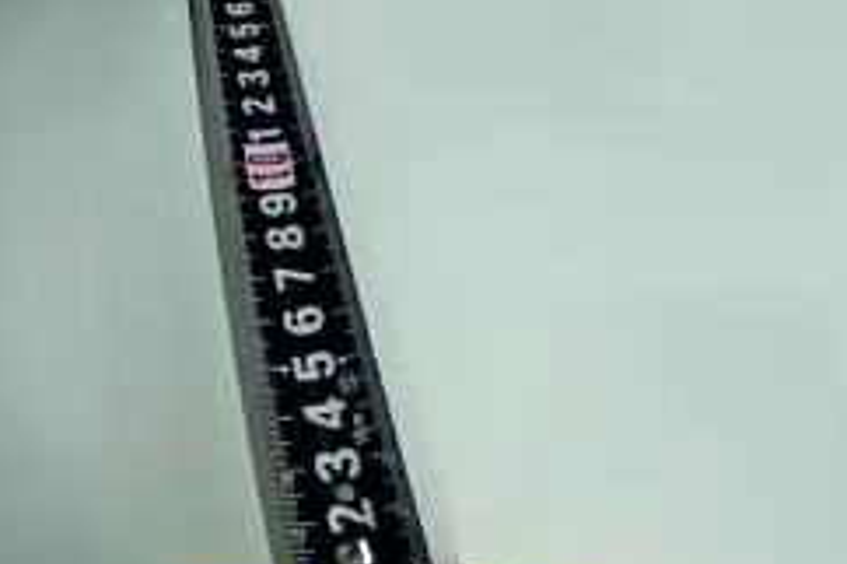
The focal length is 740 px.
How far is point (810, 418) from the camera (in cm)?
14.0
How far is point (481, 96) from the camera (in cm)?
19.4
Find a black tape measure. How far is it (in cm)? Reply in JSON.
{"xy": [330, 460], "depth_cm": 12.5}
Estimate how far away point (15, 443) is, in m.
0.145
